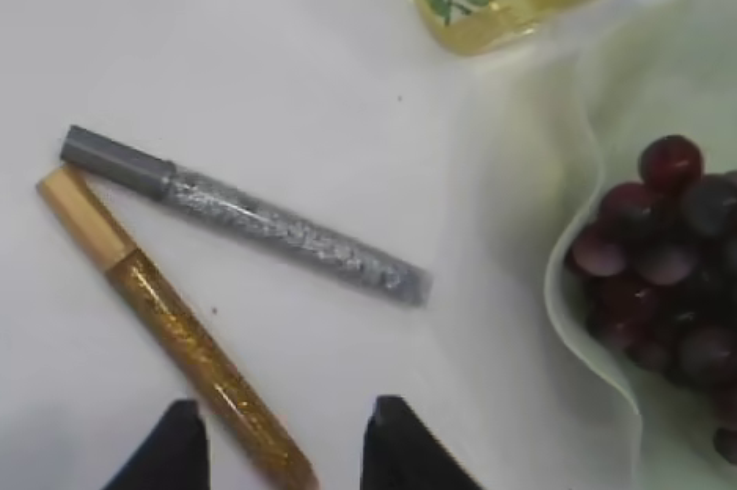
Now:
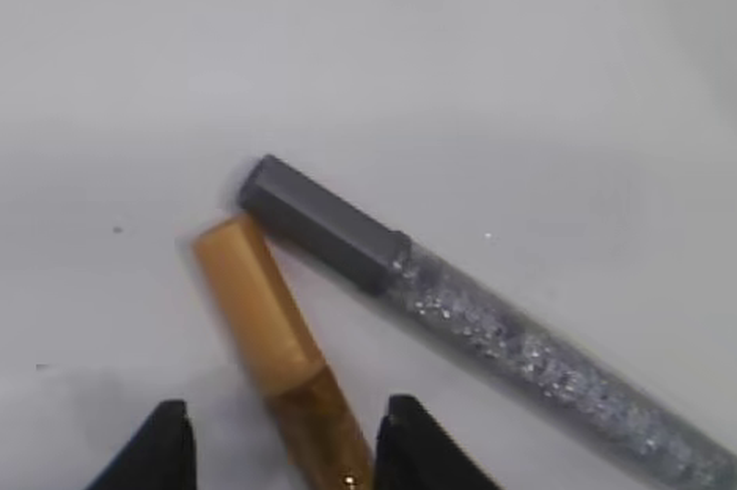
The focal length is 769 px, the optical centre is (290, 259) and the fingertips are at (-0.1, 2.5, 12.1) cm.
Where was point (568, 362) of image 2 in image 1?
[289, 221]
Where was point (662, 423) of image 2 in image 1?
[358, 249]
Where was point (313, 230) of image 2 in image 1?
[109, 165]
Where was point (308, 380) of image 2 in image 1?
[127, 257]
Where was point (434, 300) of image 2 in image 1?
[196, 197]
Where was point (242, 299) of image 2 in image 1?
[74, 213]
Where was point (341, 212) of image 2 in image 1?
[126, 153]
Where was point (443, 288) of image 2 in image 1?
[200, 189]
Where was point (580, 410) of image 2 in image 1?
[304, 250]
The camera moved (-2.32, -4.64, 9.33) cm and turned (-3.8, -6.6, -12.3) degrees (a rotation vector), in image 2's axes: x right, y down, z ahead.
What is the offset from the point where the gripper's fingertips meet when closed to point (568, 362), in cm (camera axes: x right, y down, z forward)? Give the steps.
Same point in image 1: (289, 221)
Lens distortion: small
With the camera's turn undone = (289, 221) rotated by (3.8, 6.6, 12.3) degrees = (391, 180)
Shift in y = 180 - 362 = -182 px
Pixels from centre = 180 - 259 = -79 px
Depth = (focal length * move down - pixels from centre * move ahead) / shift = (769 * (-4.64) - (-79) * 9.33) / (-182) = (-3568.16 - (-737.07)) / (-182) = -2831.09 / (-182) = 15.6 cm
Right of the camera = (x - centre x) * depth / focal length = (568 - 290) * 15.6 / 769 = 5.6 cm
Down from the camera = (y - centre y) * depth / focal length = (362 - 259) * 15.6 / 769 = 2.1 cm
Offset = (right, down, depth) - fingertips = (5.6, 2.1, 15.6) - (-0.1, 2.5, 12.1) = (5.7, -0.4, 3.5) cm
Would closing now pinch that exact spot? no
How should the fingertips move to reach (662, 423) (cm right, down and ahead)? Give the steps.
Same point in image 1: (358, 249)
Lens distortion: small
With the camera's turn undone = (358, 249) rotated by (3.8, 6.6, 12.3) degrees = (454, 222)
Shift in x = 454 - 662 = -208 px
Pixels from centre = 454 - 290 = 164 px
Depth = (focal length * move right - pixels from centre * move ahead) / shift = (769 * (-2.32) - 164 * 9.33) / (-208) = (-1784.08 - 1530.12) / (-208) = -3314.2 / (-208) = 15.9 cm
Right of the camera = (x - centre x) * depth / focal length = (662 - 290) * 15.9 / 769 = 7.7 cm
Down from the camera = (y - centre y) * depth / focal length = (423 - 259) * 15.9 / 769 = 3.4 cm
Offset = (right, down, depth) - fingertips = (7.7, 3.4, 15.9) - (-0.1, 2.5, 12.1) = (7.8, 0.9, 3.8) cm
Would closing now pinch that exact spot? no
